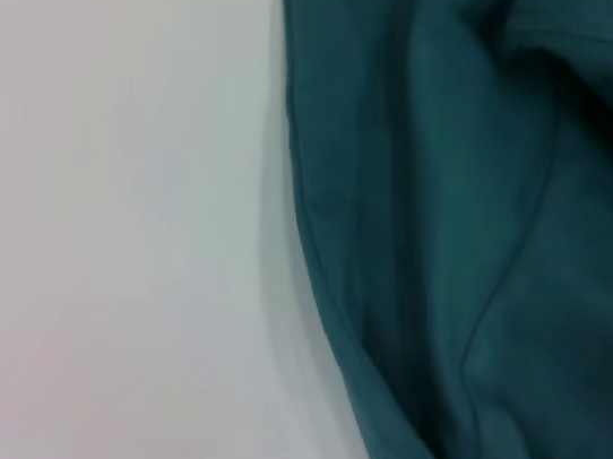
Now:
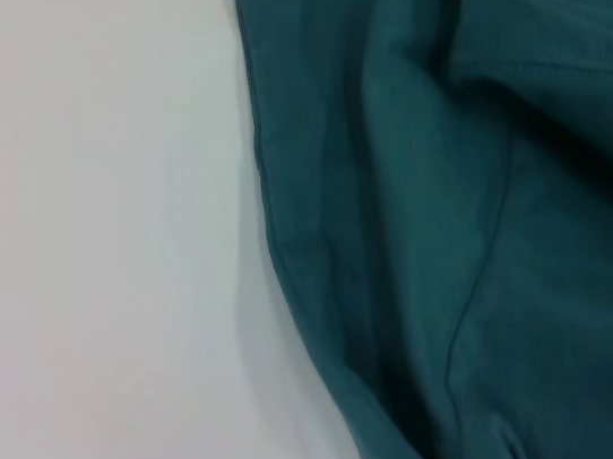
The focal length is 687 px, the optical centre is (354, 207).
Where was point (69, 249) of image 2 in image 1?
[77, 159]
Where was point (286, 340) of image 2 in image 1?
[291, 289]
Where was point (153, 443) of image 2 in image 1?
[139, 373]
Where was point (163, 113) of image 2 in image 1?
[193, 34]
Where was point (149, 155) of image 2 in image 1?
[173, 75]
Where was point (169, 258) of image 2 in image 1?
[180, 185]
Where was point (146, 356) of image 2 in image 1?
[143, 282]
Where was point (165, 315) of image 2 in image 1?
[169, 244]
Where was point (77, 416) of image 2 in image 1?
[63, 333]
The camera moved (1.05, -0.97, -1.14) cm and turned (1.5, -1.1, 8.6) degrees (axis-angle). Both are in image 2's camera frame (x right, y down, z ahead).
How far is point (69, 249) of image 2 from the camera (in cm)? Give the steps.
Match in image 1: (77, 159)
Lens distortion: small
With the camera's turn undone = (77, 159) rotated by (-1.5, 1.1, -8.6) degrees = (90, 218)
Shift in y = 218 − 249 = -31 px
Pixels from centre = 218 − 207 = 11 px
Depth = (focal length × move down − pixels from centre × move ahead) ÷ shift = (687 × (-0.97) − 11 × (-1.14)) ÷ (-31) = (-666.39 − (-12.54)) ÷ (-31) = -653.85 ÷ (-31) = 21.1 cm
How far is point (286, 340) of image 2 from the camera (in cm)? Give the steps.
Match in image 1: (291, 289)
Lens distortion: small
With the camera's turn undone = (291, 289) rotated by (-1.5, 1.1, -8.6) degrees = (318, 315)
Shift in x = 318 − 286 = 32 px
Pixels from centre = 318 − 354 = -36 px
Depth = (focal length × move right − pixels from centre × move ahead) ÷ shift = (687 × 1.05 − (-36) × (-1.14)) ÷ 32 = (721.35 − 41.04) ÷ 32 = 680.31 ÷ 32 = 21.3 cm
